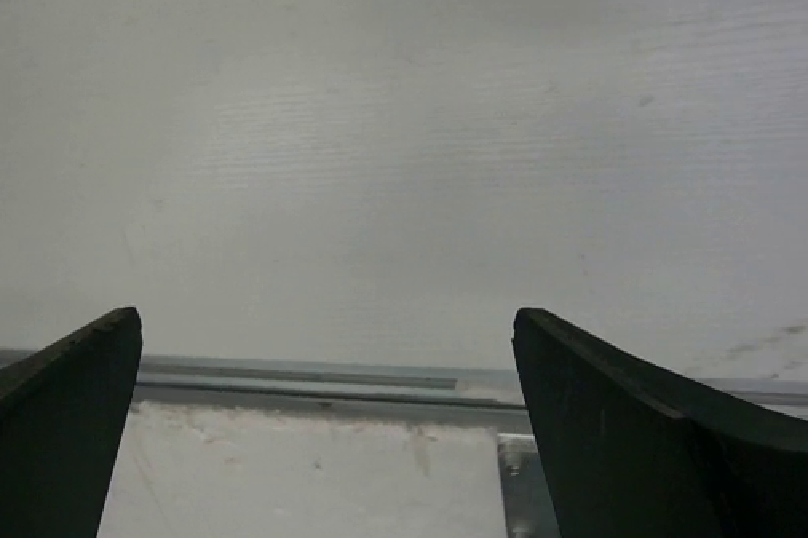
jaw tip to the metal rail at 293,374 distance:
26.4 cm
